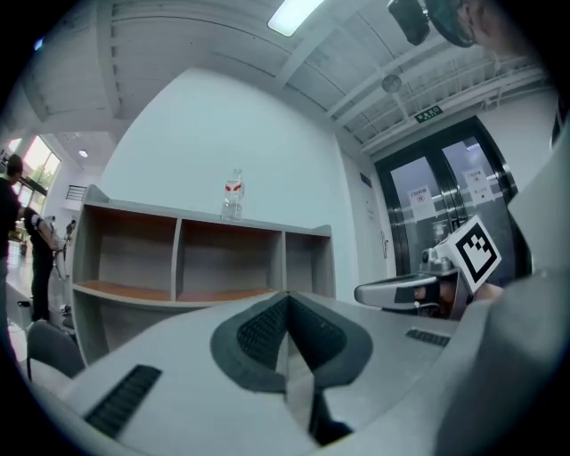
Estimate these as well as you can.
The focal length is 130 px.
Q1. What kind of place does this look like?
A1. An indoor room with a high ceiling

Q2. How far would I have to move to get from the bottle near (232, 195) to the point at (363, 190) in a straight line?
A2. approx. 55.1 in

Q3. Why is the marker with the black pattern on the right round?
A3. It isn't round; the black-patterned marker is square.

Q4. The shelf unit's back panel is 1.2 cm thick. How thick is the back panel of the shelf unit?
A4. 1.2 cm

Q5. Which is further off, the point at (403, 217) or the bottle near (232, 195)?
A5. the point at (403, 217)

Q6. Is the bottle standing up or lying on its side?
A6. Standing upright

